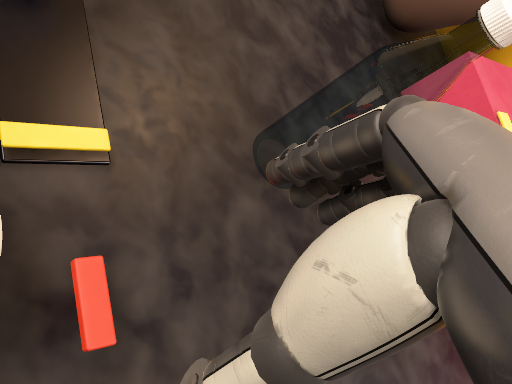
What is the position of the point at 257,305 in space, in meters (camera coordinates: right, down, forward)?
(0.001, 0.104, 0.418)

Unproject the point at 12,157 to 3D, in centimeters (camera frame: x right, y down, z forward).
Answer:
(-17.4, -2.5, 32.6)

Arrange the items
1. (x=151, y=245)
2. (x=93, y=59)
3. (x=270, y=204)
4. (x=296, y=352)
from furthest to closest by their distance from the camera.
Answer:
(x=270, y=204), (x=93, y=59), (x=151, y=245), (x=296, y=352)

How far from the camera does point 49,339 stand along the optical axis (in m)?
0.304

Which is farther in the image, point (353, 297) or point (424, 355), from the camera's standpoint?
point (424, 355)

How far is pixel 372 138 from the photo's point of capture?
0.122m

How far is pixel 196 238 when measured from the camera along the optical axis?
0.403 meters

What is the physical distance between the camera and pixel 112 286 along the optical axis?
1.122 ft

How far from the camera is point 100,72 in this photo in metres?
0.401

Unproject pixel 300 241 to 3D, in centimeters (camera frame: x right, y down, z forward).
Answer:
(4.7, 5.2, 48.2)

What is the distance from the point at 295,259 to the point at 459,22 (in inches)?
19.99

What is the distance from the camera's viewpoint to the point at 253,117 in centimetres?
50.4

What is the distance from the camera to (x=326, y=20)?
0.677m

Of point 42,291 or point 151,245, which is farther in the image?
point 151,245

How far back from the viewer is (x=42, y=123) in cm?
34.8

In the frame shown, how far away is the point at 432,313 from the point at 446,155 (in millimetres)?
28

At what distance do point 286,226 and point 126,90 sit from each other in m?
0.206

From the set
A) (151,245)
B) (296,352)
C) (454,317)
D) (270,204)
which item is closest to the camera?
(454,317)

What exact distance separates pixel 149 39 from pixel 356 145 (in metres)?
0.374

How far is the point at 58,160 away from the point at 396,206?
12.61 inches

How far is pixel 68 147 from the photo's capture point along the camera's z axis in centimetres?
35.1

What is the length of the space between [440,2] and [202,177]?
0.512 m

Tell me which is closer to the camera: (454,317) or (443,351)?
(454,317)
